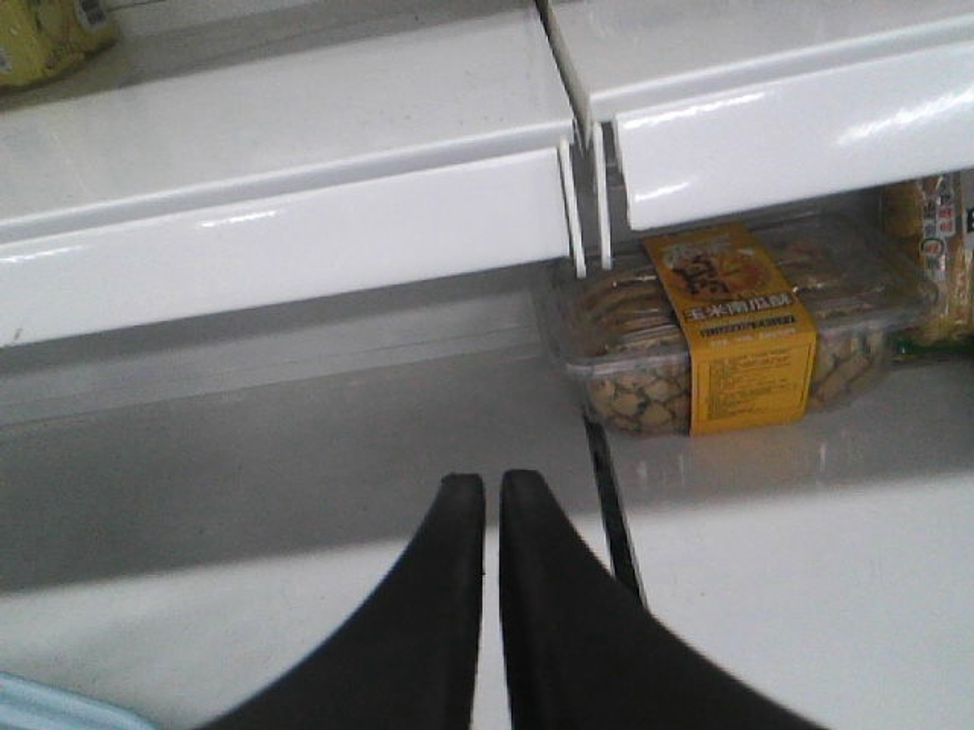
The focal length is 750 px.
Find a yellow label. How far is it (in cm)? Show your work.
Position in the image: (732, 326)
Edges: (685, 338), (806, 309)
Span in pixels = √((806 - 685)² + (338 - 309)²) = 124 px
Actual span ≈ 7.5 cm
Depth = focal length × actual span / span in pixels = 750 × 7.5 / 124 = 45.4 cm
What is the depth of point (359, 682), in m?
0.064
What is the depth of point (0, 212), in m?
0.221
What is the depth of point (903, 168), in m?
0.178
